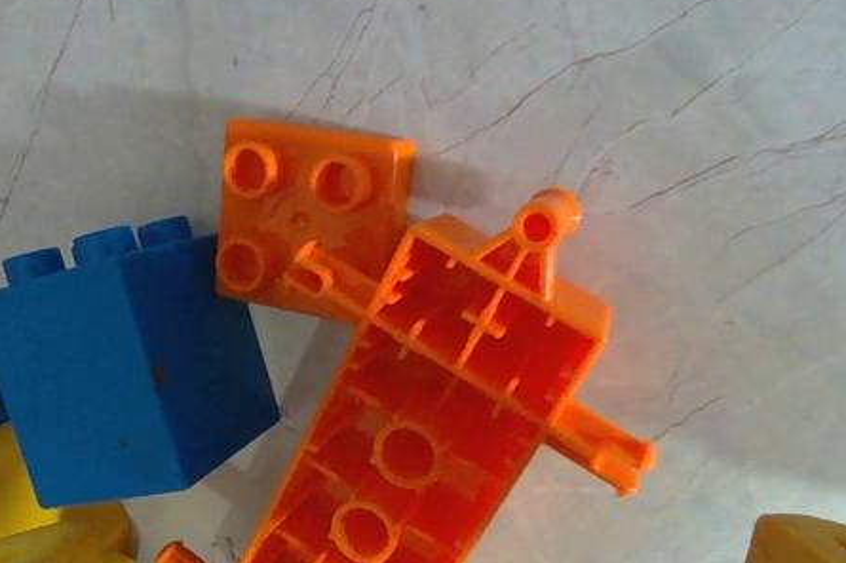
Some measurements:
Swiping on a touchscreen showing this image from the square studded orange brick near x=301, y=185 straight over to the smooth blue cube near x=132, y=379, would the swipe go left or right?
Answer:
left
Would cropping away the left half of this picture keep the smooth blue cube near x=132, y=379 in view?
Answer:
no
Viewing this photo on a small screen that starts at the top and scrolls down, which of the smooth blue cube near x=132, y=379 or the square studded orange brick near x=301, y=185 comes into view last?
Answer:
the smooth blue cube
